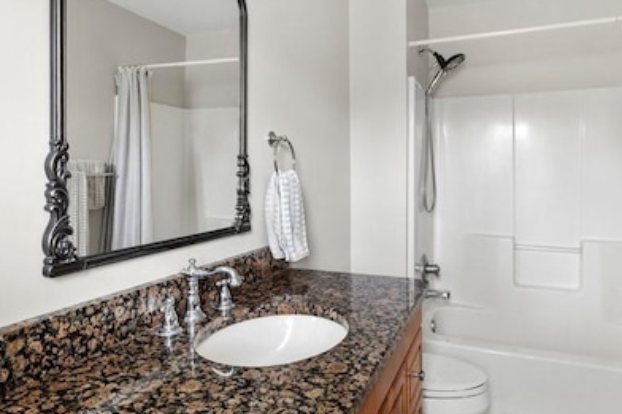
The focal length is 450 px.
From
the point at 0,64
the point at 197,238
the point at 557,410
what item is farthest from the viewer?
the point at 557,410

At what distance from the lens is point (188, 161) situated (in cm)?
126

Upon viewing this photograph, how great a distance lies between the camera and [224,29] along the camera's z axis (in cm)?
137

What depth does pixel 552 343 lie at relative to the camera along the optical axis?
2.80 meters

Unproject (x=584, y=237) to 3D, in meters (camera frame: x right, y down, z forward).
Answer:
(1.65, 0.18, 2.71)

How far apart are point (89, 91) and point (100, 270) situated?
0.37m

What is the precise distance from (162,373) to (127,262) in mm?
294

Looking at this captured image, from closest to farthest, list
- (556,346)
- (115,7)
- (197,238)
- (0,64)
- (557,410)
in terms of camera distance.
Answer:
(0,64), (115,7), (197,238), (557,410), (556,346)

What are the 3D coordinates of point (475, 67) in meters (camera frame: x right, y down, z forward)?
(1.10, -0.94, 2.98)

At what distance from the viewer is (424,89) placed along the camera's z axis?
280cm

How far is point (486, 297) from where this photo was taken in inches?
116

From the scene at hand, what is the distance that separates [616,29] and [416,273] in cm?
192

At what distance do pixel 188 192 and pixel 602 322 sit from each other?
2.62 meters

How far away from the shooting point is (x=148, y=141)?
3.61ft

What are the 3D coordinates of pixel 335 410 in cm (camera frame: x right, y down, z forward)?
(4, 31, 72)

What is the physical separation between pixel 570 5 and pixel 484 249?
1.63 meters

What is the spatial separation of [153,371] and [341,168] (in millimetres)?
1635

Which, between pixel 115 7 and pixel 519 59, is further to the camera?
pixel 519 59

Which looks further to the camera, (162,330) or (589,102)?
(589,102)

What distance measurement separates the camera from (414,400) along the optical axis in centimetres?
144

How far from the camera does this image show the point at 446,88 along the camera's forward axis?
10.1 feet

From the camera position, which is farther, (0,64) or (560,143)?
(560,143)

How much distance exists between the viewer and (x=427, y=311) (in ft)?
9.36
